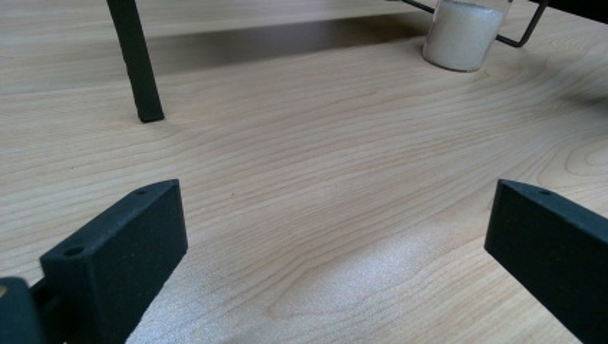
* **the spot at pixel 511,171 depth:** 17.6 centimeters
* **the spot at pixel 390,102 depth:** 22.0 centimeters
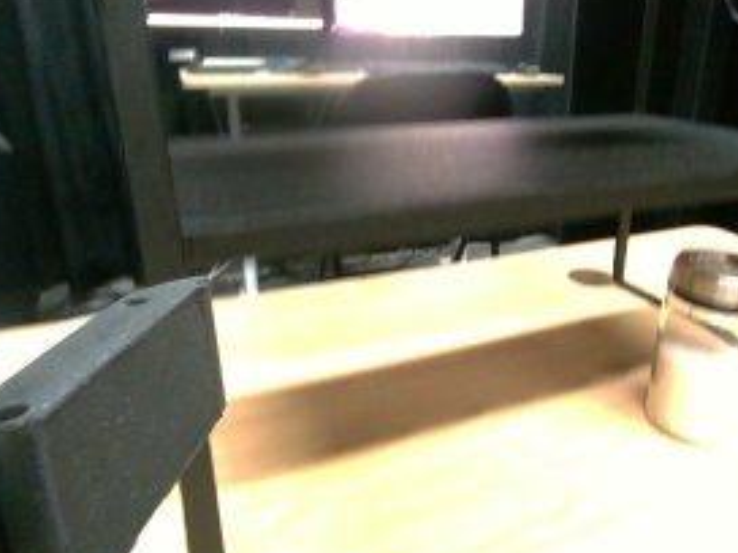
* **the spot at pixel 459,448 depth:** 23.6 centimeters
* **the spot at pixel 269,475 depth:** 22.6 centimeters
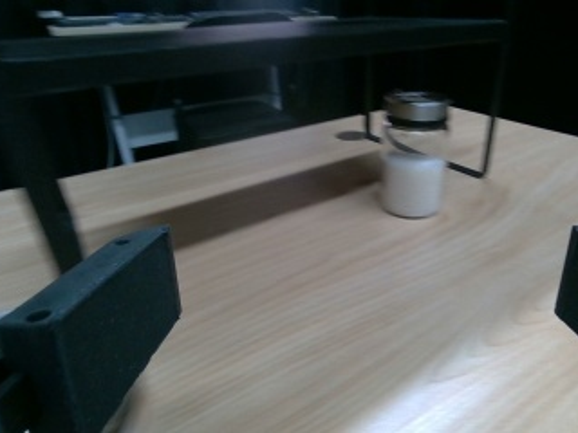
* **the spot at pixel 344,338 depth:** 18.2 centimeters
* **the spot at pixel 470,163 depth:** 36.2 centimeters
